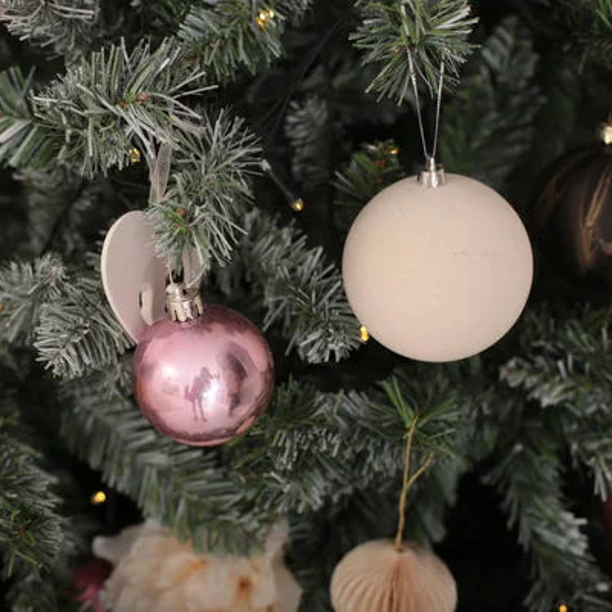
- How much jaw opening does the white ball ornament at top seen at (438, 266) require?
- About 7.5 cm.
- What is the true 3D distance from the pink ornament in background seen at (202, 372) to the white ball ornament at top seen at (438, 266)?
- About 10.1 cm.
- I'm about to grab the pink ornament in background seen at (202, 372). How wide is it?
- About 5.7 cm.
